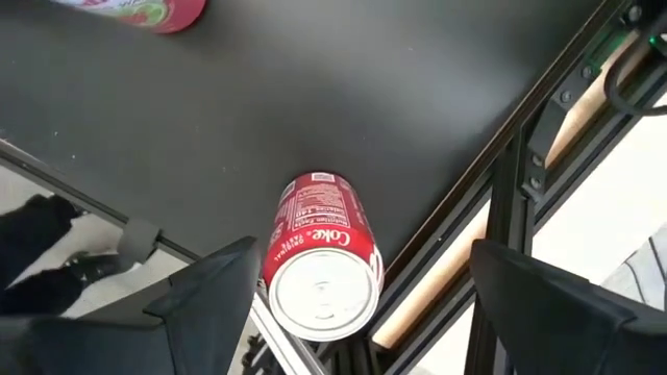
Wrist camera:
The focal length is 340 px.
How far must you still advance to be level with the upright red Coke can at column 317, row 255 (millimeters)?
47 millimeters.

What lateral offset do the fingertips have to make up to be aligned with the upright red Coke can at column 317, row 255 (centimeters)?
1.8 centimeters to the left.

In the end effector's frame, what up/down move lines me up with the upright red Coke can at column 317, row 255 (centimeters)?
3.2 centimeters down.

